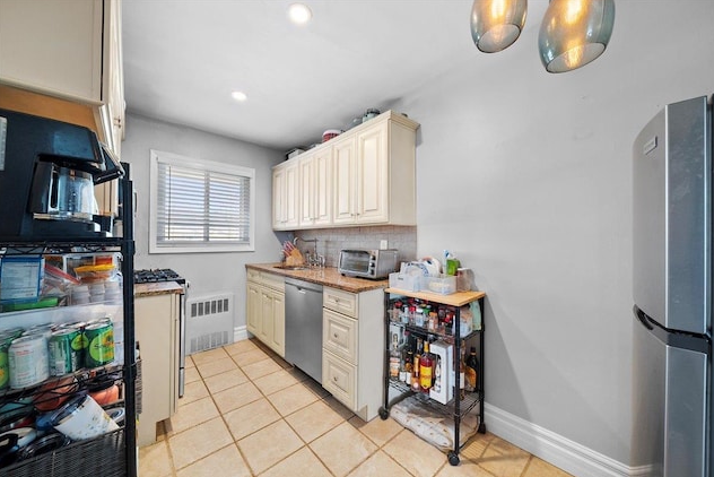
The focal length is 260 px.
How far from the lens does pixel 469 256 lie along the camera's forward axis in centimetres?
193

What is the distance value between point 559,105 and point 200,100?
112 inches

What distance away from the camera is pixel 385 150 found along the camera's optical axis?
215 cm

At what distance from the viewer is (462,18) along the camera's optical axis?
1.53m

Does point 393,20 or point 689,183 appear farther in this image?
point 393,20

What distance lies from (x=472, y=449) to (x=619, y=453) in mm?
719

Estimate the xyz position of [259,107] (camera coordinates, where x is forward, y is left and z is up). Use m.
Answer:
(2.57, 0.96, 1.28)

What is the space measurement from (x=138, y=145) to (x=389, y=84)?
2629 millimetres

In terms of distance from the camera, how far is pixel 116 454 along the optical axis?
0.79 meters

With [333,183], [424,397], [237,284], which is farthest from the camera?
[237,284]

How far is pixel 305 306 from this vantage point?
2347mm

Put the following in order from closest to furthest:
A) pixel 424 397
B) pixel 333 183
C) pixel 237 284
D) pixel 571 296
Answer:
pixel 571 296
pixel 424 397
pixel 333 183
pixel 237 284

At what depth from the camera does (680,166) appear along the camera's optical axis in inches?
28.9

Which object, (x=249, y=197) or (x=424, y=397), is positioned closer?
(x=424, y=397)

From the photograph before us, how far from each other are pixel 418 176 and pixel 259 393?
228 centimetres

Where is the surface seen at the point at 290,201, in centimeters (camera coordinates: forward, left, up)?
(334, 84, 47)

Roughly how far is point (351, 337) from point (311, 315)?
1.77ft

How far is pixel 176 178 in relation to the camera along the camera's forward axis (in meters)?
2.98

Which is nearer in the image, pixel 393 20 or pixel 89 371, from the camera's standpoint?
pixel 89 371

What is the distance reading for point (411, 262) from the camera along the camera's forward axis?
2.15 meters

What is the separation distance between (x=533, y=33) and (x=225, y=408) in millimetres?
3342

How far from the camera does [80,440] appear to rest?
748 mm

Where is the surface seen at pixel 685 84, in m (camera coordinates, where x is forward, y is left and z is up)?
(1.19, -1.48, 0.70)
